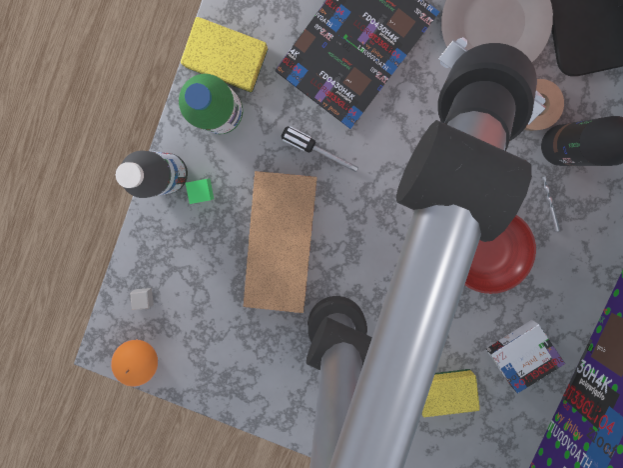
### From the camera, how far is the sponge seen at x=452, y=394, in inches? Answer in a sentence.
The camera sees the sponge seen at x=452, y=394 at a depth of 33.5 in.

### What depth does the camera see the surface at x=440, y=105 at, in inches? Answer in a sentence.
The camera is separated from the surface at x=440, y=105 by 21.3 in.

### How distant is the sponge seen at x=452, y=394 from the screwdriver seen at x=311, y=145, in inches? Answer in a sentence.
The vector from the screwdriver seen at x=311, y=145 to the sponge seen at x=452, y=394 has a length of 16.8 in.

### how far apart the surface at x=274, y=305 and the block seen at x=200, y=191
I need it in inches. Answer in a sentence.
Measured in 3D, the distance from the surface at x=274, y=305 to the block seen at x=200, y=191 is 8.0 in.

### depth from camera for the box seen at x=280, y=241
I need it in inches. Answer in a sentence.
The photo places the box seen at x=280, y=241 at a depth of 32.6 in.

